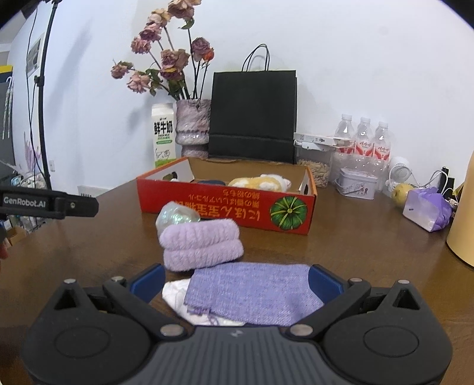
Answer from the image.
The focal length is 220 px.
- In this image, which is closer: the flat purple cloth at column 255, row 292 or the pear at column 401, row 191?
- It looks like the flat purple cloth is nearer.
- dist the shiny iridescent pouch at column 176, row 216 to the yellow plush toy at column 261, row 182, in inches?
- It comes to 6.4 inches.
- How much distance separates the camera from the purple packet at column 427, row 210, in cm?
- Somewhere near 36.2 centimeters.
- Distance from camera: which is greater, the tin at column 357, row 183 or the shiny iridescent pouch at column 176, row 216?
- The tin is the farther one.
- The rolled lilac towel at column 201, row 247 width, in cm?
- 5.6 centimeters, roughly.
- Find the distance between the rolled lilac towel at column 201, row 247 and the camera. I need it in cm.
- I'd say 25.4 centimeters.
